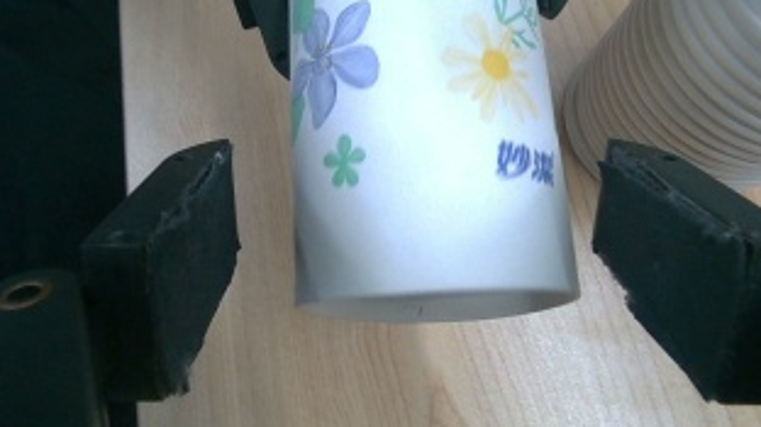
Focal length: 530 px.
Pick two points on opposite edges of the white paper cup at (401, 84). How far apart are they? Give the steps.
True size: about 4.8 cm
Edges: (294, 88), (547, 79)
Size in the image = sqrt((547 - 294)^2 + (88 - 79)^2) = 253 px
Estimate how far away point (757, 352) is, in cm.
6.5
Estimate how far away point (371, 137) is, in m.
0.089
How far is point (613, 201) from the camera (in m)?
0.088
